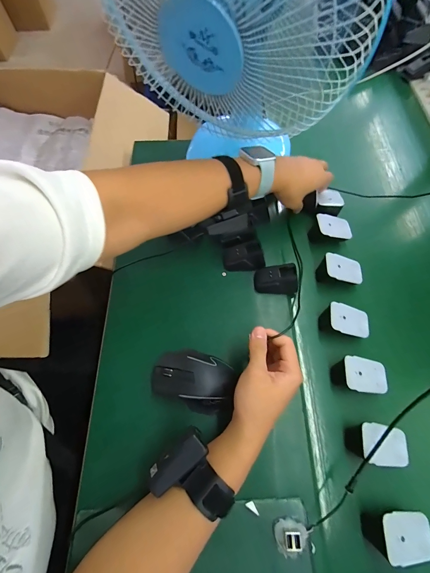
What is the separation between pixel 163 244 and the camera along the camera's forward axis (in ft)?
1.520

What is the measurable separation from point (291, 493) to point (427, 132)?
87.8 centimetres

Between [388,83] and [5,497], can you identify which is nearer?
[5,497]

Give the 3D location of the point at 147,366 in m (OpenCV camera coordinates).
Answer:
(-0.108, 0.128, 0.427)

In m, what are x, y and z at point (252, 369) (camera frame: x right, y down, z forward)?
(0.044, 0.099, 0.318)

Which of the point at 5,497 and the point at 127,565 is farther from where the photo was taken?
the point at 5,497

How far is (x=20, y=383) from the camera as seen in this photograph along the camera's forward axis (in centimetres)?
46.7

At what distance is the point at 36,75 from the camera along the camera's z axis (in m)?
0.677

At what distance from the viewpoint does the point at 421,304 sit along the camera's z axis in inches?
25.89

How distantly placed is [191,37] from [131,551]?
0.523m

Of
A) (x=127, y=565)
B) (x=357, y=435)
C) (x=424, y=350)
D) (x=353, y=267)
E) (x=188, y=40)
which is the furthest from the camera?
(x=424, y=350)

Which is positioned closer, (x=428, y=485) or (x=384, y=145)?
(x=384, y=145)

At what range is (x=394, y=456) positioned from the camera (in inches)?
13.12

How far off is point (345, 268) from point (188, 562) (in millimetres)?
421

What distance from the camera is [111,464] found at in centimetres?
35.4

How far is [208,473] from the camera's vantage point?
288 millimetres

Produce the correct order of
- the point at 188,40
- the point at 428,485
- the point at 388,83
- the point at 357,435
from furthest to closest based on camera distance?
the point at 428,485
the point at 388,83
the point at 357,435
the point at 188,40

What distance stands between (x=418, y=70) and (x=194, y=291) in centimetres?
82.3

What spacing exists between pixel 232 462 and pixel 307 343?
0.210m

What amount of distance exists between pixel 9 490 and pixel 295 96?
24.79 inches

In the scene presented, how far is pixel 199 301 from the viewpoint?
0.464m

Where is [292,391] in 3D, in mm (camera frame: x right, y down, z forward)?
(93, 126, 323)

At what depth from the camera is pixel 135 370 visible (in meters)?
0.427
